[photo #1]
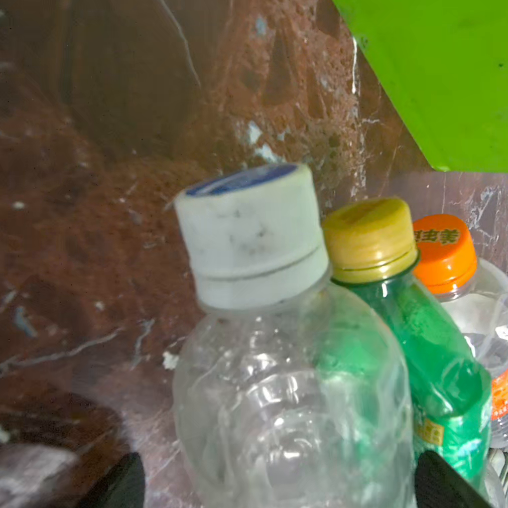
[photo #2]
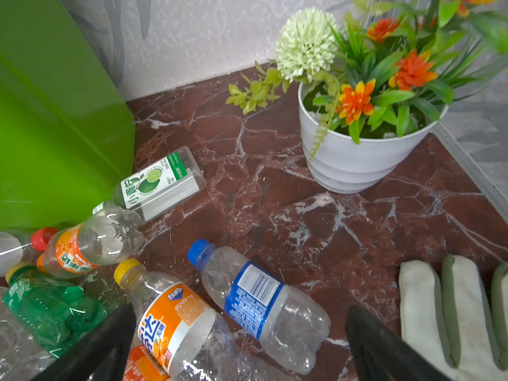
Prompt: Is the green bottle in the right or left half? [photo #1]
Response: Right.

